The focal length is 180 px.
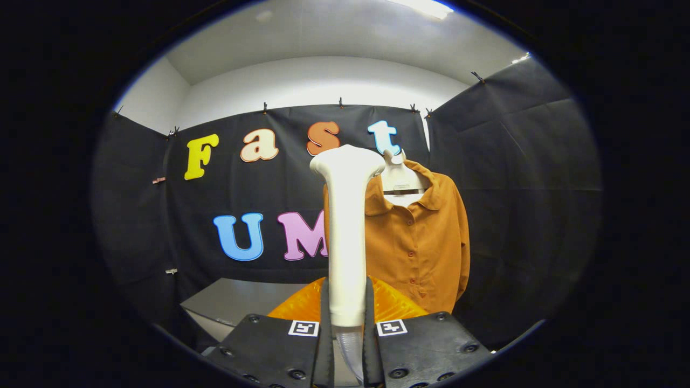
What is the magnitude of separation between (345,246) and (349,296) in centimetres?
4.4

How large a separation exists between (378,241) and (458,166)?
85.5 centimetres

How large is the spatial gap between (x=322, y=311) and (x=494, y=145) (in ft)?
3.225

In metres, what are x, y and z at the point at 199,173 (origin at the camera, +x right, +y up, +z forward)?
(-0.929, 0.200, 0.795)

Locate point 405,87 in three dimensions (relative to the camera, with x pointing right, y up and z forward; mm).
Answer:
(510, 1174, 1203)

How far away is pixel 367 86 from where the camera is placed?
3.699 feet

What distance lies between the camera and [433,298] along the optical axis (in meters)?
0.409

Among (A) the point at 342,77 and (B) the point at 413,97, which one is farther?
(B) the point at 413,97

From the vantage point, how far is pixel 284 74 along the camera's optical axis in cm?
98.7

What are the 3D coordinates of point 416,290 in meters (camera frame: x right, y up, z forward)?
(0.195, -0.290, 0.415)

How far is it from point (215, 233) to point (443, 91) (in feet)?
7.938

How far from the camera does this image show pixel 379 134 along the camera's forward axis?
1101 mm

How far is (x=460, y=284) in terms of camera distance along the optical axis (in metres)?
0.485

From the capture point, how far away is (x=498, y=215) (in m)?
0.607

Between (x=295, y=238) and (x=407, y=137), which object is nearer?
(x=295, y=238)

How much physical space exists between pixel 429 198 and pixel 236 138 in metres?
1.093

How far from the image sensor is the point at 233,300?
0.398m

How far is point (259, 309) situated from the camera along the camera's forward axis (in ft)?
1.236

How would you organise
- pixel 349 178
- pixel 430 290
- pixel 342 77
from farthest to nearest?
pixel 342 77, pixel 430 290, pixel 349 178

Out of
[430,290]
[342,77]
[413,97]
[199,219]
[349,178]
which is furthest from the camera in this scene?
[413,97]

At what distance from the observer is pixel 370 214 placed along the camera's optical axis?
0.442 meters

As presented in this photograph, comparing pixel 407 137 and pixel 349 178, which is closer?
pixel 349 178

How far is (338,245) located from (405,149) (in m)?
1.185
